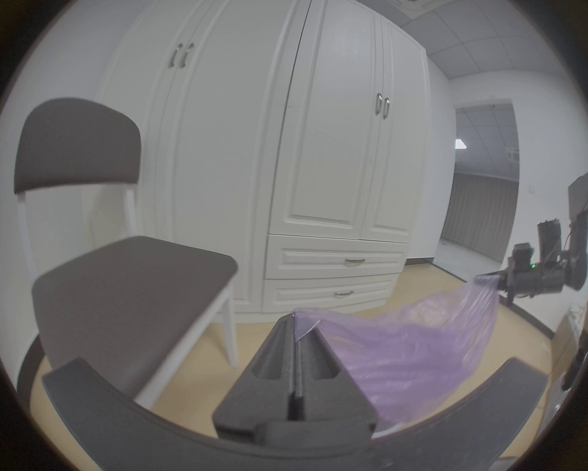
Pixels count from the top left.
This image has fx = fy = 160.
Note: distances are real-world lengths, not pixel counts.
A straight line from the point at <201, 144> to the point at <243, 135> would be 0.134m long.
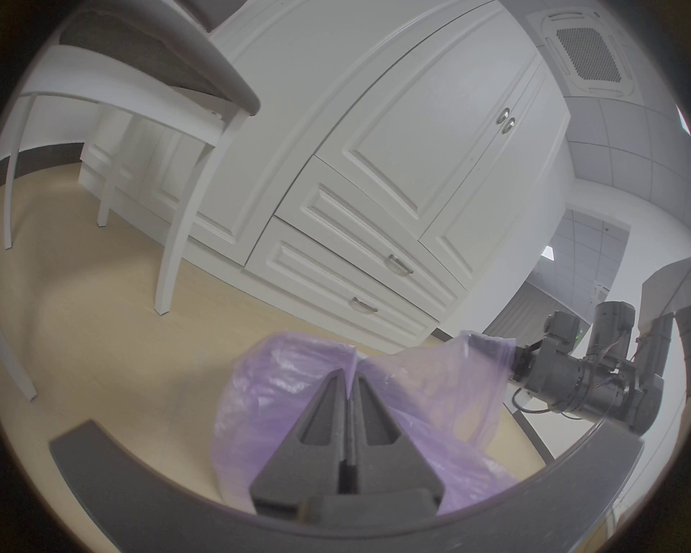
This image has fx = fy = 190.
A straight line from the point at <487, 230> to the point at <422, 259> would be 0.325m long.
